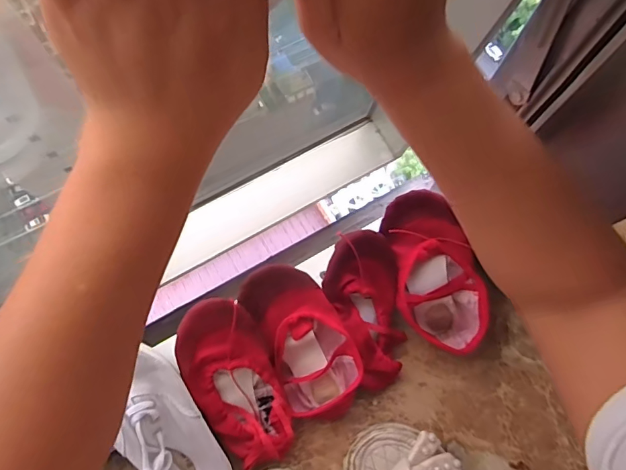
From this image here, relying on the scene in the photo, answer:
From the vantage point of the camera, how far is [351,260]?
0.425m

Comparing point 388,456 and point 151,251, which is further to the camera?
point 388,456

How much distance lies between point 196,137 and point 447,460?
0.375 m

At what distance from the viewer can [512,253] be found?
27.4cm

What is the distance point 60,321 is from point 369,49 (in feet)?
0.605

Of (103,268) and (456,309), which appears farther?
(456,309)

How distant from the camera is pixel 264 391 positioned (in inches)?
17.30

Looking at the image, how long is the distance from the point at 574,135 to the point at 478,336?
0.746ft

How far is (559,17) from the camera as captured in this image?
25.4 cm

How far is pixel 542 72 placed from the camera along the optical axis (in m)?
0.283

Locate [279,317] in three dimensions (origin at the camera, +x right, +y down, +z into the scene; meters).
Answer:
(-0.032, 0.080, 0.426)

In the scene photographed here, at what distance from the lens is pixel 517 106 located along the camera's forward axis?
1.036ft

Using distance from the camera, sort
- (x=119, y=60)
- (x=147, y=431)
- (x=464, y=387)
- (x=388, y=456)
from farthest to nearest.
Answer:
(x=464, y=387)
(x=388, y=456)
(x=147, y=431)
(x=119, y=60)

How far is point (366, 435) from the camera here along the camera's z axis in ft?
1.422

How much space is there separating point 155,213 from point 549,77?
0.257 metres

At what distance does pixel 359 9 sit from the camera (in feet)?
0.616

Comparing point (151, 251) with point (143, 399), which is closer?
point (151, 251)

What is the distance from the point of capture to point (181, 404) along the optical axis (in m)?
0.399

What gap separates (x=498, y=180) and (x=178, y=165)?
6.98 inches

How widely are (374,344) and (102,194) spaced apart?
0.329 m

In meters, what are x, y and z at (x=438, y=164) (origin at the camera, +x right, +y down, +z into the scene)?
(0.076, -0.042, 0.265)

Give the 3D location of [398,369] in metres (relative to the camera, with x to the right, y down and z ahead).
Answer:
(0.089, 0.139, 0.454)

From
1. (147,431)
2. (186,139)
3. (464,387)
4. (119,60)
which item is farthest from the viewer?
(464,387)
